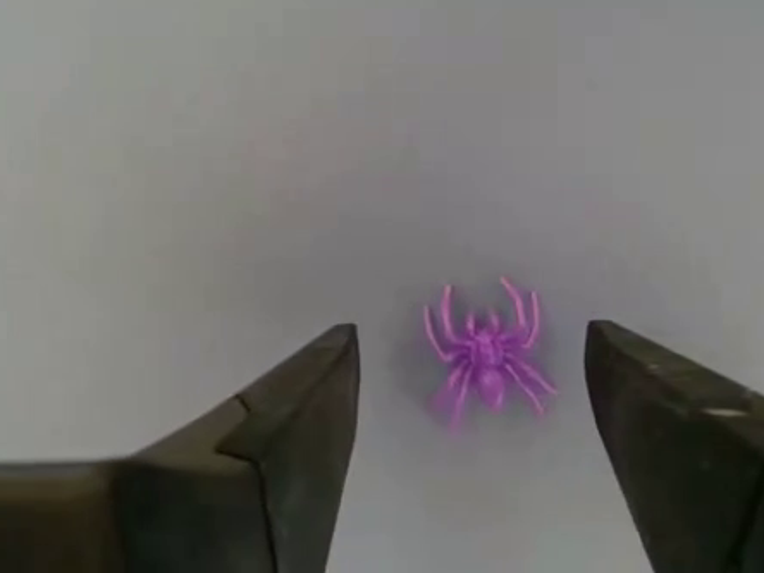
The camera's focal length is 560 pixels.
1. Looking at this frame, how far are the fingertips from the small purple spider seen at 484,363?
Close to 0.011 m.
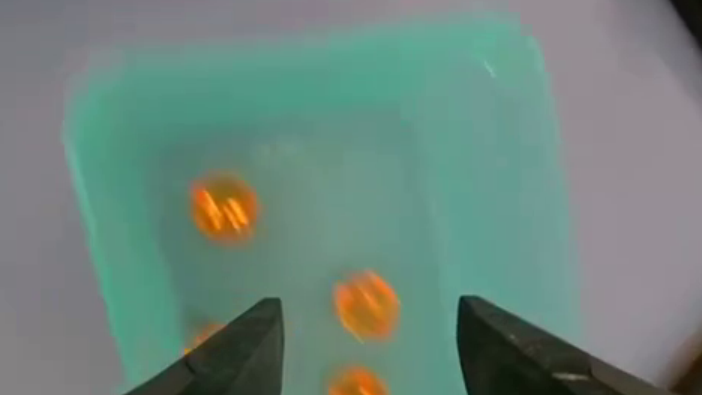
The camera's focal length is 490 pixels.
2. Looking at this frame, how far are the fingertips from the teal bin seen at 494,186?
Close to 0.121 m.
